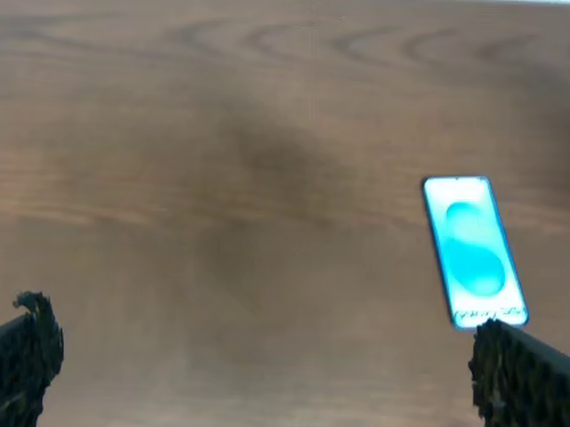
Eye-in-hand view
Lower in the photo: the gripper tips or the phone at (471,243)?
The gripper tips are lower in the photo.
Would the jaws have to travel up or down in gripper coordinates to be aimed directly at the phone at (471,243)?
Move the gripper down.
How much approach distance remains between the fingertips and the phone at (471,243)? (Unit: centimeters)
30 centimeters in the pointing direction.
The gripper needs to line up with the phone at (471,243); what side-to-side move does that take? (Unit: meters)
0.21 meters to the right or so.
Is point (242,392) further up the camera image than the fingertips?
No.
